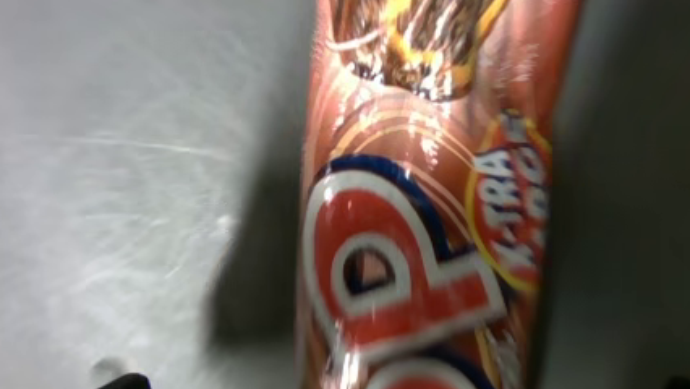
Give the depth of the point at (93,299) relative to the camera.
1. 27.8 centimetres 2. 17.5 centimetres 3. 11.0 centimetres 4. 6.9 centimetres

3. 11.0 centimetres

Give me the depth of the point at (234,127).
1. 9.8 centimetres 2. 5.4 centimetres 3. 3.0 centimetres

1. 9.8 centimetres

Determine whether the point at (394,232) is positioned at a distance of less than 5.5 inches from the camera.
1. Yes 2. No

1. Yes

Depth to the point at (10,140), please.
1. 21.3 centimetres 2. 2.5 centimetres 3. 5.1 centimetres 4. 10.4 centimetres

4. 10.4 centimetres

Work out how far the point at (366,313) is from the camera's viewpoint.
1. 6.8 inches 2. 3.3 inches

2. 3.3 inches

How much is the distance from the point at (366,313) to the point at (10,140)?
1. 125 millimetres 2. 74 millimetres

2. 74 millimetres

